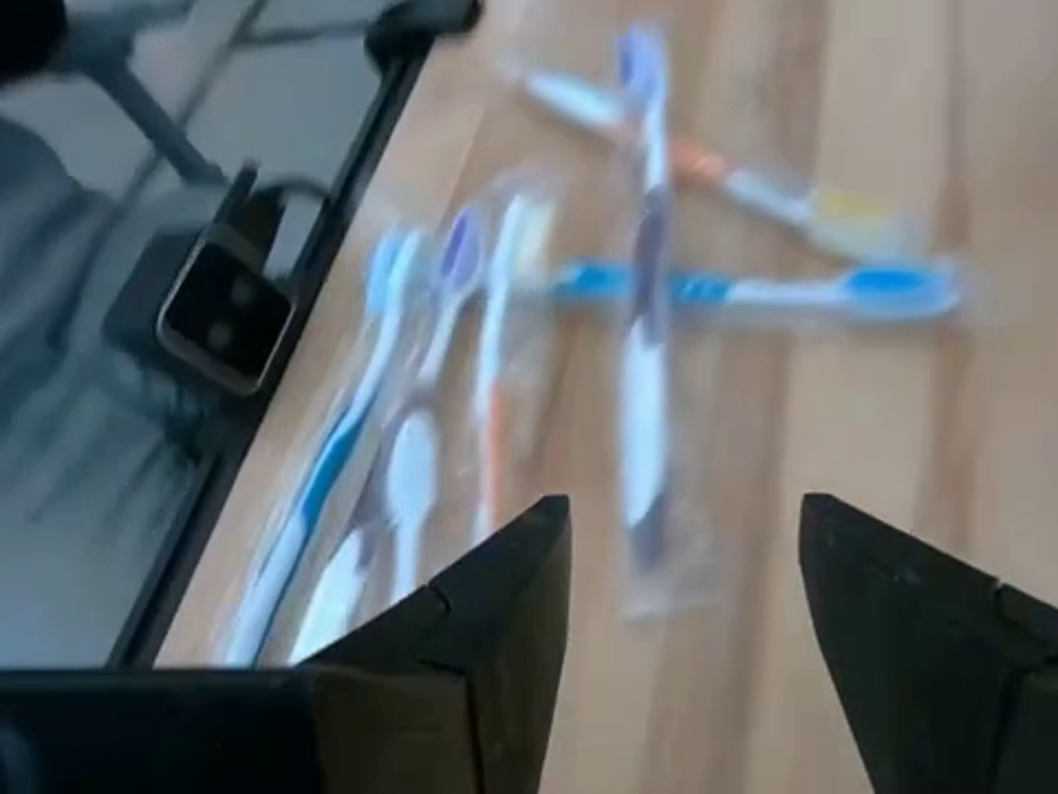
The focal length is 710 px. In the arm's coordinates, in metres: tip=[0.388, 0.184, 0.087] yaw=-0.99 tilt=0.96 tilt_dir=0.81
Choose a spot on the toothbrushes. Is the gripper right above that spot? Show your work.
Toothbrushes: pixel (644, 287)
Spot straight below the gripper: (758, 644)
Gap right in the picture ≈ -0.024 m
Gap up in the picture ≈ 0.114 m
Picture right, in the arm's axes = (cos(yaw), sin(yaw)) = (cos(-0.99), sin(-0.99)) = (0.549, -0.836)
Picture up, in the arm's axes = (-sin(yaw), cos(yaw)) = (0.836, 0.549)
Move = gap right * picture right + gap up * picture up = -0.024 * (0.549, -0.836) + 0.114 * (0.836, 0.549) = (0.082, 0.083) m
Target = tip + move = (0.388, 0.184) + (0.082, 0.083) = (0.470, 0.267) m
Length of the move = sqrt(0.082^2 + 0.083^2) = 0.117 m
Lined up (within 0.02 m)? 0.117 >= 0.02, so no
